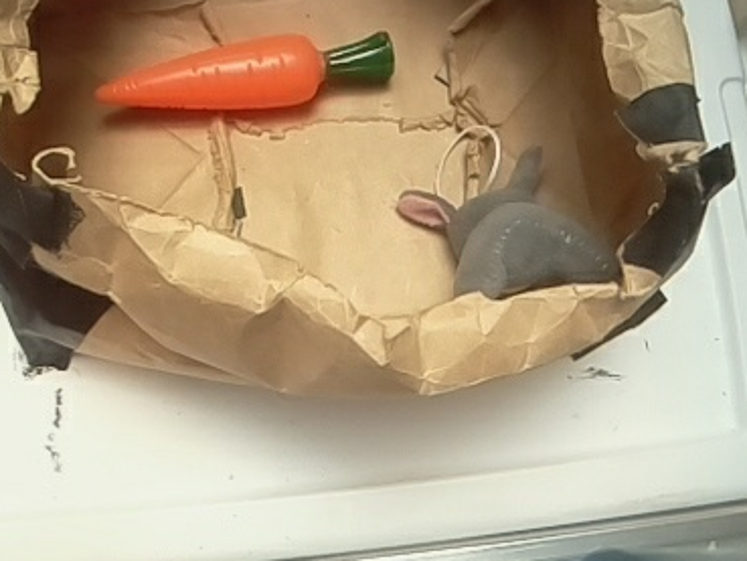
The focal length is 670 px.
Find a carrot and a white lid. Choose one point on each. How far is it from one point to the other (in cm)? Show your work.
Carrot: pixel (233, 71), depth: about 28.4 cm
White lid: pixel (337, 470), depth: about 29.6 cm
Offset across the image: about 17.8 cm
Depth offset = 29.6 - 28.4 = 1.2 cm
Straight-line distance = sqrt(offset across the image^2 + depth offset^2) = sqrt(17.8^2 + 1.2^2) = 17.8 cm
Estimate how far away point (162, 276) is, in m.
0.191
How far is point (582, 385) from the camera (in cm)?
30.2
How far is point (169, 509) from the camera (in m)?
0.293
